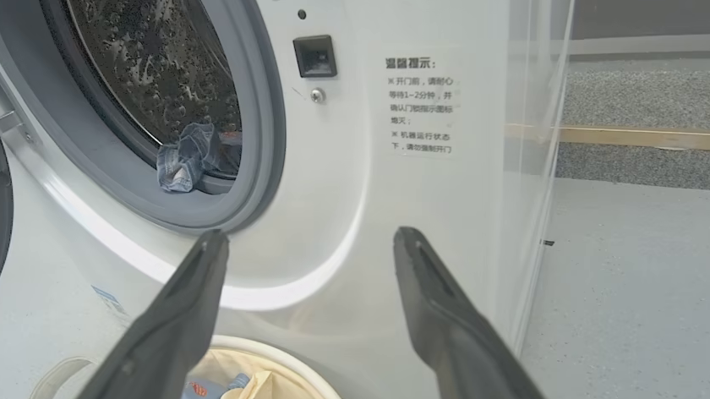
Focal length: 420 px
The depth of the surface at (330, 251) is 12.0 inches.
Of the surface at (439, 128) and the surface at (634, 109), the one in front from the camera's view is the surface at (439, 128).
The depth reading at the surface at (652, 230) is 28.4 inches.
